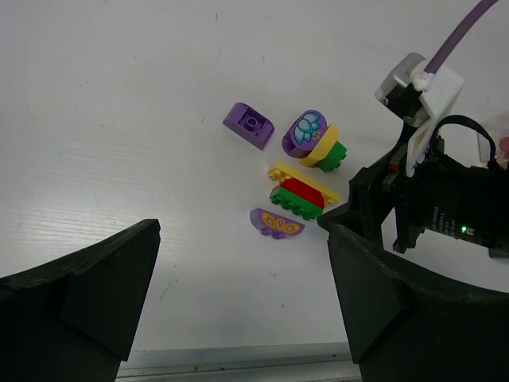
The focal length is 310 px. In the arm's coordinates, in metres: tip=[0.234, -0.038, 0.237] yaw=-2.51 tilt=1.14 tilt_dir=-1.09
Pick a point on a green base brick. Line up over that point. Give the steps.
Green base brick: at (331, 162)
Where the gripper would land: (189, 252)
Gap right in the picture ≈ 0.173 m
Gap up in the picture ≈ 0.119 m
Picture right, in the arm's axes = (cos(yaw), sin(yaw)) = (cos(-2.51), sin(-2.51)) = (-0.807, -0.590)
Picture up, in the arm's axes = (-sin(yaw), cos(yaw)) = (0.590, -0.807)
Move = gap right · picture right + gap up · picture up = 0.173 · (-0.807, -0.590) + 0.119 · (0.590, -0.807) = (-0.069, -0.198) m
Goal = tip + move = (0.234, -0.038) + (-0.069, -0.198) = (0.165, -0.236) m
Length of the move = √((-0.069)² + (-0.198)²) = 0.210 m
Lined up before moving (within 0.02 m)? 0.210 ≥ 0.02, so no
